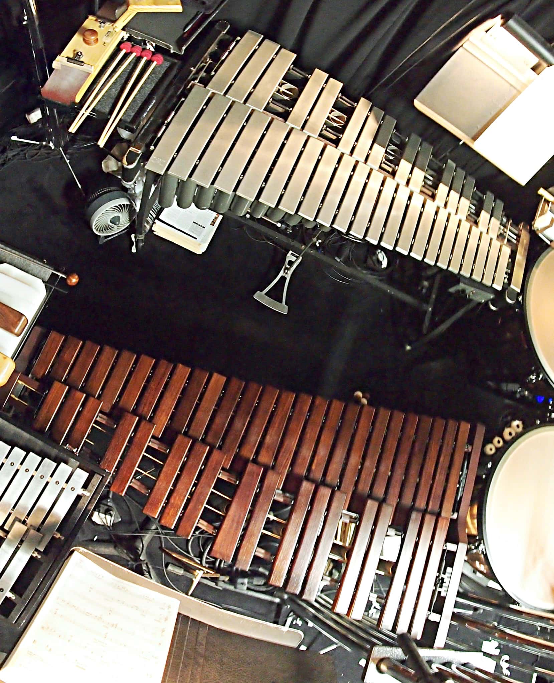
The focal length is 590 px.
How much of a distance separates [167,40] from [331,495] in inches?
73.0

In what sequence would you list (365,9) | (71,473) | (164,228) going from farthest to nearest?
1. (164,228)
2. (365,9)
3. (71,473)

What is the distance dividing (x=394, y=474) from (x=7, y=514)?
4.84ft

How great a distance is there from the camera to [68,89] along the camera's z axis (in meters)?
2.12

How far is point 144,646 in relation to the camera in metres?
2.10

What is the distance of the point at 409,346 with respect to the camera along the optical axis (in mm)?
3168

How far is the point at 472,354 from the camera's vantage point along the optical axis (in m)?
3.21

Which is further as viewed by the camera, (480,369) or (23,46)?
(480,369)

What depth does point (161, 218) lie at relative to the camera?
9.53ft

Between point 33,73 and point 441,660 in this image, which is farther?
point 33,73

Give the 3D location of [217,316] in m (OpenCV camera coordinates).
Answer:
(-0.30, -0.13, 2.96)

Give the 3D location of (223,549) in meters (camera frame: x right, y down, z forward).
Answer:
(-0.20, 0.77, 2.18)

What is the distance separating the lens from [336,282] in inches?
124

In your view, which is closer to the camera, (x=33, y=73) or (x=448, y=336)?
(x=33, y=73)

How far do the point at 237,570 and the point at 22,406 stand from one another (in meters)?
1.15

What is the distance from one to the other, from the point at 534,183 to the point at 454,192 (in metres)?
0.54

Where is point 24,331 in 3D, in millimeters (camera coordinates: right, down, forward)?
(-986, -37, 2297)

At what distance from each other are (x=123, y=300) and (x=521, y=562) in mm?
2097

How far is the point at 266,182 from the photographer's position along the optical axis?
2.22 metres

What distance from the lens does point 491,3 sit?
2.32 metres

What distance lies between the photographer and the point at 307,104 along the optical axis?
7.73 ft

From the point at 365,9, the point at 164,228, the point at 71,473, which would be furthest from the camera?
the point at 164,228

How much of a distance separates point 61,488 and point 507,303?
2.21 meters
